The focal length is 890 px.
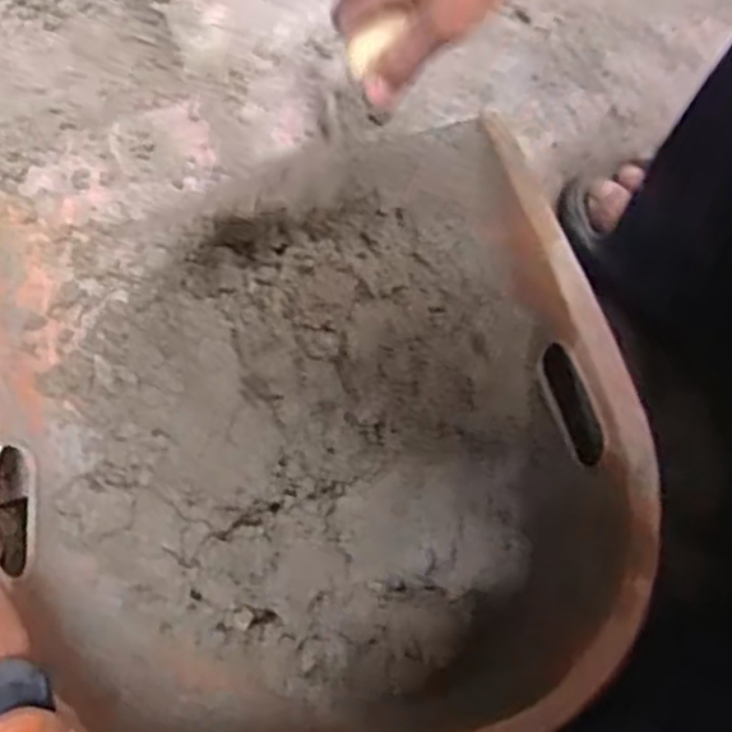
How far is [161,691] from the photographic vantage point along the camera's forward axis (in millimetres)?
564

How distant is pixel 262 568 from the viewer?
0.553 m

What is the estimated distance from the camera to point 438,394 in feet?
1.813

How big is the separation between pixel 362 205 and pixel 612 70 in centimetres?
25.6

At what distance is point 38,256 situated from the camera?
61.0cm

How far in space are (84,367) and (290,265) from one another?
6.44 inches

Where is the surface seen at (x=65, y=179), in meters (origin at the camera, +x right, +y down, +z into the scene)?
(-0.221, -0.137, 0.640)

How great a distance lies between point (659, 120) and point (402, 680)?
47.0cm

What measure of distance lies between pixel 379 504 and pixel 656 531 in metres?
0.157

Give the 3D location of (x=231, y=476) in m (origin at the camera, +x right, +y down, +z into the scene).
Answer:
(-0.084, 0.068, 0.555)

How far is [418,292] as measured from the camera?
2.010 feet

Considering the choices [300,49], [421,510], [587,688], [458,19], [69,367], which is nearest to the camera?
[458,19]

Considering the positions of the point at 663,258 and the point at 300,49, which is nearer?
the point at 663,258

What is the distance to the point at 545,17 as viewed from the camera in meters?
0.728

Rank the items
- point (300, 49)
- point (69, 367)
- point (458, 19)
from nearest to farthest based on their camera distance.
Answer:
point (458, 19), point (69, 367), point (300, 49)

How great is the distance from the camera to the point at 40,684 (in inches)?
17.10

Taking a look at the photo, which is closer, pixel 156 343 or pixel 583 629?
pixel 583 629

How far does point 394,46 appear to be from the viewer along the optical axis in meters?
0.447

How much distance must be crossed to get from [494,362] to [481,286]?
8.0cm

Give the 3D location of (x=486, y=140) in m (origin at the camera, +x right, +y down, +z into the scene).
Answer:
(0.086, -0.162, 0.642)

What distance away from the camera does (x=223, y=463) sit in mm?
550

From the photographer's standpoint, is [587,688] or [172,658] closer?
[587,688]

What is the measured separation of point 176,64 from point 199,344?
266mm
